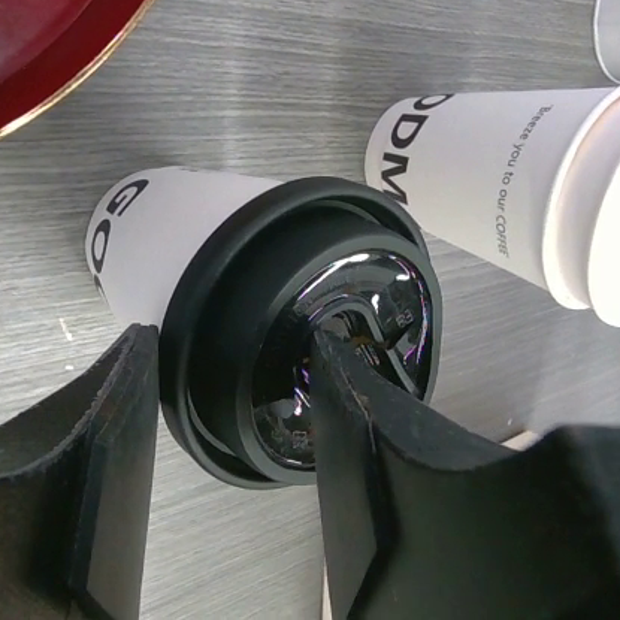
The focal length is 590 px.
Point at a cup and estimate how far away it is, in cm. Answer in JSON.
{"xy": [584, 193], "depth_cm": 19.1}
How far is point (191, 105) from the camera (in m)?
0.238
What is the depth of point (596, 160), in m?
0.190
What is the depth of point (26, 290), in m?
0.225
